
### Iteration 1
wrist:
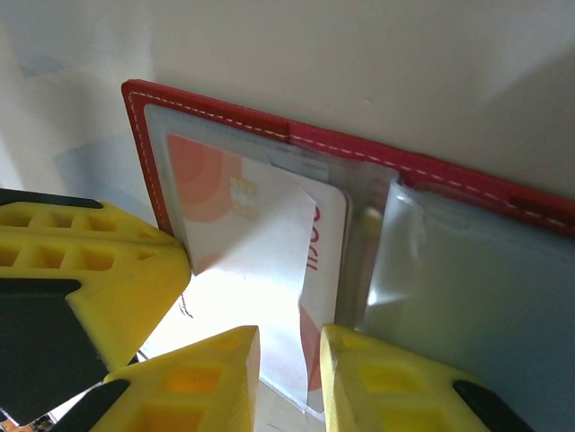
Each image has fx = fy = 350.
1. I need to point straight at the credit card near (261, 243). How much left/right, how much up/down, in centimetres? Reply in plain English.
The move is 0.8 centimetres to the left and 2.4 centimetres up.

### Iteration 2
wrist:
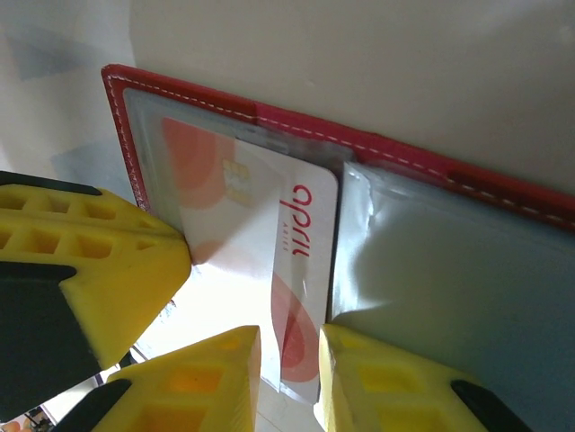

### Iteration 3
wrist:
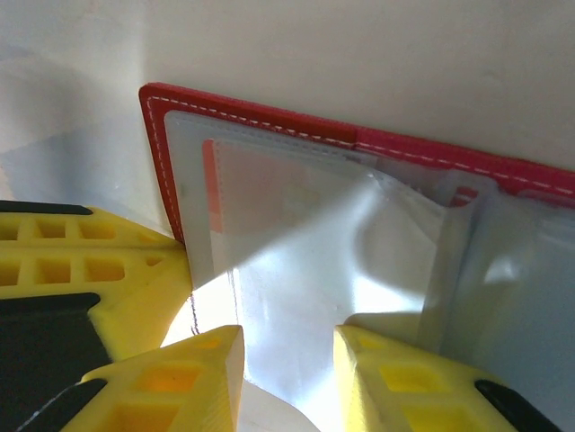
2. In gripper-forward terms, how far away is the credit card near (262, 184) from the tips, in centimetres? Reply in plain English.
That'd be 0.9 centimetres.
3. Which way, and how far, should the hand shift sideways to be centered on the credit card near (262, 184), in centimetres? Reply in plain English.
0.7 centimetres to the left, more or less.
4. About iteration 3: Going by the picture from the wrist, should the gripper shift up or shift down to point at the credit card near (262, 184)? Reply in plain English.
Up, in the camera frame.
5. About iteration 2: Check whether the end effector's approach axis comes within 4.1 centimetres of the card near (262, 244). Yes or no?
yes
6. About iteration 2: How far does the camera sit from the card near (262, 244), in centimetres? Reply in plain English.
9.4 centimetres or so.
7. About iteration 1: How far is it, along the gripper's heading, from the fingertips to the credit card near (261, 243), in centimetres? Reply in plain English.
Approximately 1.1 centimetres.
